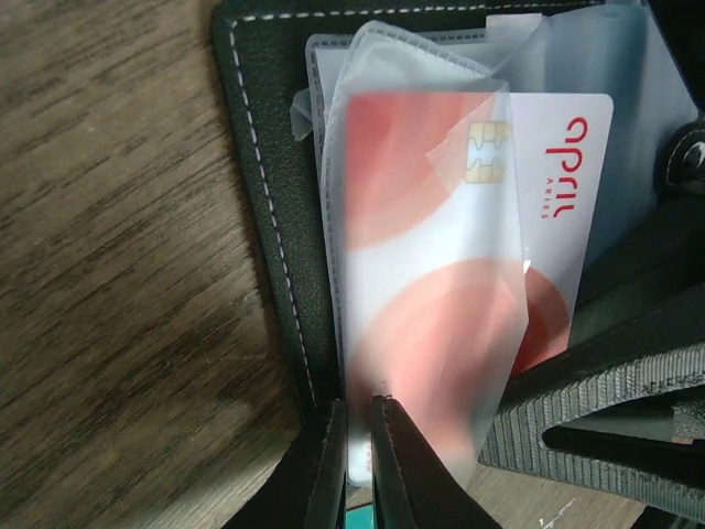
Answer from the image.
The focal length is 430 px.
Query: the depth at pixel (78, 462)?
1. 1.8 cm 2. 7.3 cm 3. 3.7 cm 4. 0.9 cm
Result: 2
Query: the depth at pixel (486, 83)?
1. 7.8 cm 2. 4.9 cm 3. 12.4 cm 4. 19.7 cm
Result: 1
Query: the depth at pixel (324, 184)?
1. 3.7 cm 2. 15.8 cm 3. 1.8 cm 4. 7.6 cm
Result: 4
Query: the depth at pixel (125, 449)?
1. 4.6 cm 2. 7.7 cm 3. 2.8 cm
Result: 2
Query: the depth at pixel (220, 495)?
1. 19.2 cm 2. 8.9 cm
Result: 2
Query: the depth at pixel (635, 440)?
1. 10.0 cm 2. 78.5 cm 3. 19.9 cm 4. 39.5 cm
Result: 1
